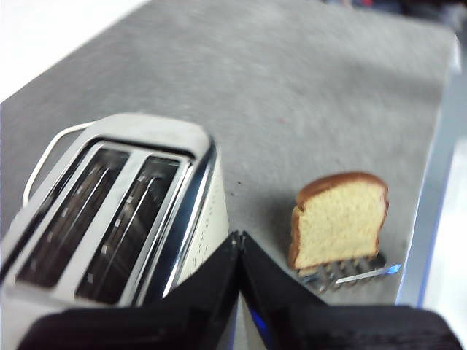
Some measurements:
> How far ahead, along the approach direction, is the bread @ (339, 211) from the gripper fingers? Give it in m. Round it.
roughly 0.24 meters
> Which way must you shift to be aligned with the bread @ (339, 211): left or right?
right
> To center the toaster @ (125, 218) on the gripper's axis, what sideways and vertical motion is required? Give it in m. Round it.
left: 0.11 meters / down: 0.07 meters
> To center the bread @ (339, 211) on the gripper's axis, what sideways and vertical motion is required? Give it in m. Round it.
right: 0.11 meters / down: 0.10 meters
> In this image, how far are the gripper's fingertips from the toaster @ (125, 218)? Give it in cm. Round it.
roughly 21 centimeters
